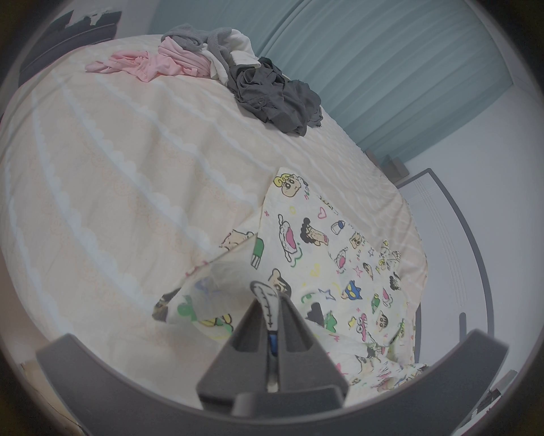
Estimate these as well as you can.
> Verify: the spot at pixel (327,251) has smaller depth from the camera than the spot at pixel (269,125). Return JSON.
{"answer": true}
> Is the spot at pixel (238,176) more than 8 centimeters from where the picture was taken? Return JSON.
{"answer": true}
> what is distance of the spot at pixel (150,130) to the camera
I need it in centimeters. Return JSON.
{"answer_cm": 14.3}
> I need the actual distance from the spot at pixel (327,251) to the spot at pixel (269,125), not the on-screen one. I need it in centimeters. Return JSON.
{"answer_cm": 30.6}
> Checking: how far is the spot at pixel (161,129) from my camera right now? I need it in centimeters. Return JSON.
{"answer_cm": 15.4}
> Find the distance between the spot at pixel (369,116) and the camera. I need it in centimeters. Return JSON.
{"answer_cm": 102.5}
